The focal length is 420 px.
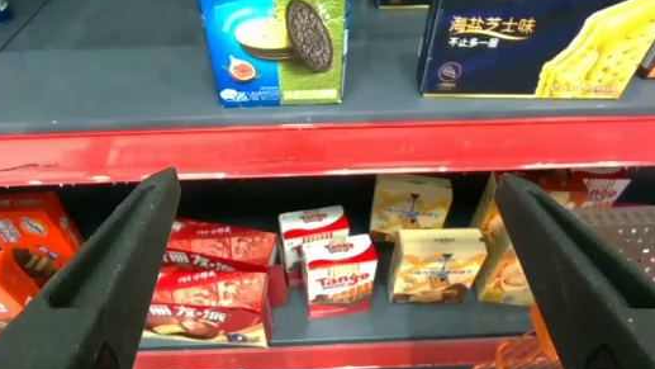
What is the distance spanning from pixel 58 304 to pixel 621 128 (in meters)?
0.33

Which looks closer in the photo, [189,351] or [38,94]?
[38,94]

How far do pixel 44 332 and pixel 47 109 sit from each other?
27.5 cm

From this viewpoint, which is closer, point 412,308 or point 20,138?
point 20,138

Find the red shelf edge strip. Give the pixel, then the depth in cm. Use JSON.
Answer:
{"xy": [326, 146], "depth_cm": 28.2}

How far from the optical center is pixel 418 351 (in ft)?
1.64

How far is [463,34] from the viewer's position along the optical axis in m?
0.26

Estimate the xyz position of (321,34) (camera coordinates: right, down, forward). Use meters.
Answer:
(-0.005, -0.087, 0.243)

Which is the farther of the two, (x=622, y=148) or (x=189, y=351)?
(x=189, y=351)

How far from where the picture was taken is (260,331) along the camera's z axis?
0.45 metres

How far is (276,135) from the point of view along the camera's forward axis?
10.79 inches

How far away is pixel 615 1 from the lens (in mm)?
245

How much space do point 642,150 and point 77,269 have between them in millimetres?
348

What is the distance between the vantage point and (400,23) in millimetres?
358

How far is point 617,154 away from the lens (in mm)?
297

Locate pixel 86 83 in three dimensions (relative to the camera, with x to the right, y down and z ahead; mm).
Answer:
(-185, -78, 308)

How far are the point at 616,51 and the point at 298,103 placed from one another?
0.664 feet

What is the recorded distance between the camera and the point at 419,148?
0.29 metres
